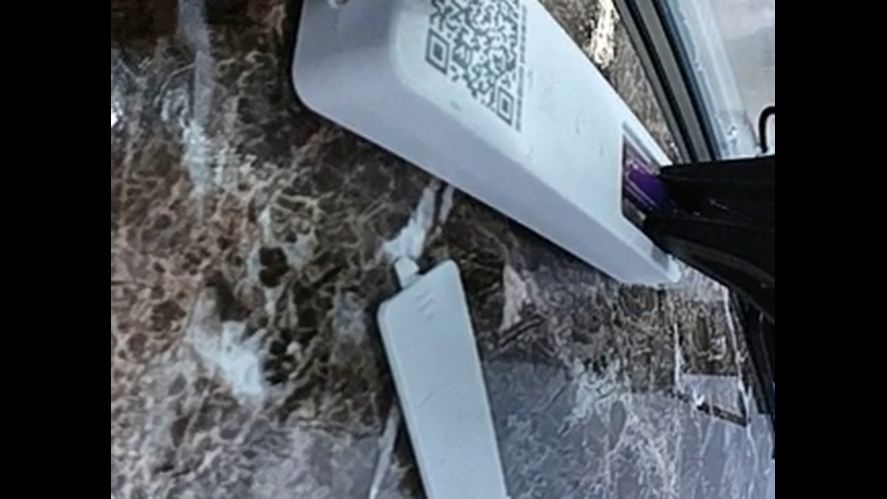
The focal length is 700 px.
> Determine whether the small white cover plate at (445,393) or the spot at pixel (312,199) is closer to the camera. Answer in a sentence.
The spot at pixel (312,199) is closest.
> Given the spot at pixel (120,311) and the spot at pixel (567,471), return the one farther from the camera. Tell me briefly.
The spot at pixel (567,471), by depth.
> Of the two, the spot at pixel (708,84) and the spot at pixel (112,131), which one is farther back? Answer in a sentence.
The spot at pixel (708,84) is the more distant one.
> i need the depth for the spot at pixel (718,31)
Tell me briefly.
Close to 37.6cm.
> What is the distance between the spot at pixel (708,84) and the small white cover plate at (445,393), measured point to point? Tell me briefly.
roughly 27.4cm
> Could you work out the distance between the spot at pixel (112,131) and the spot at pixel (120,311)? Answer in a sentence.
It comes to 2.2cm.
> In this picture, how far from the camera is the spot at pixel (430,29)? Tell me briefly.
Close to 9.6cm.
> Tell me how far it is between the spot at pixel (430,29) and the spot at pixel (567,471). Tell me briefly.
About 13.2cm.
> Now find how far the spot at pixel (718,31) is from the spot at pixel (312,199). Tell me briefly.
Looks like 34.7cm.
